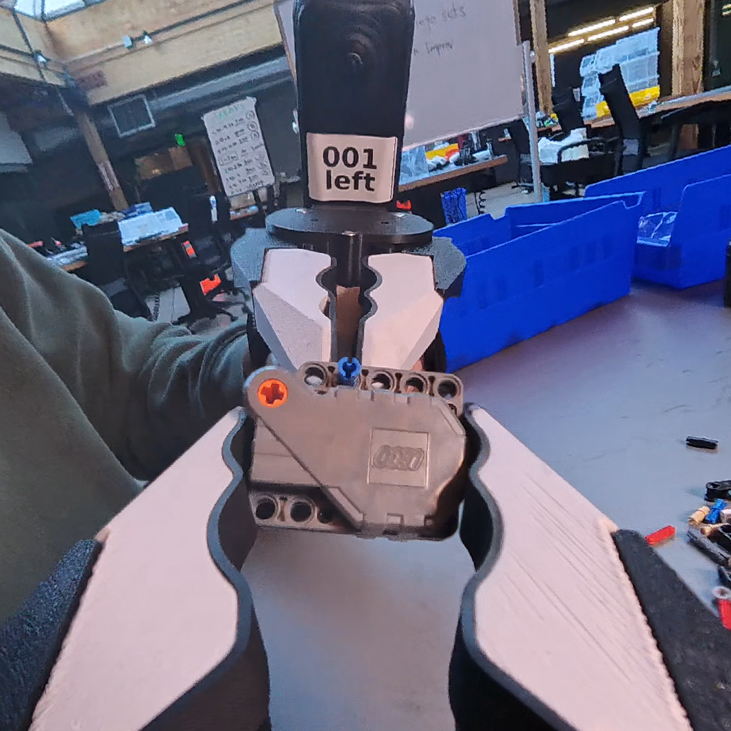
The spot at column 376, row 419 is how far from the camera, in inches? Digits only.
5
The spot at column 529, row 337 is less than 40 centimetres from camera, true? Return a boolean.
False
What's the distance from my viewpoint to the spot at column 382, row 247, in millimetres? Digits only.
240
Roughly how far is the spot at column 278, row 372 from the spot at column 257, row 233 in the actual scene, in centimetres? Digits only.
14
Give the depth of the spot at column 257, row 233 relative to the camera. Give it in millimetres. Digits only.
250
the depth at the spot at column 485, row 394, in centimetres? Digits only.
48
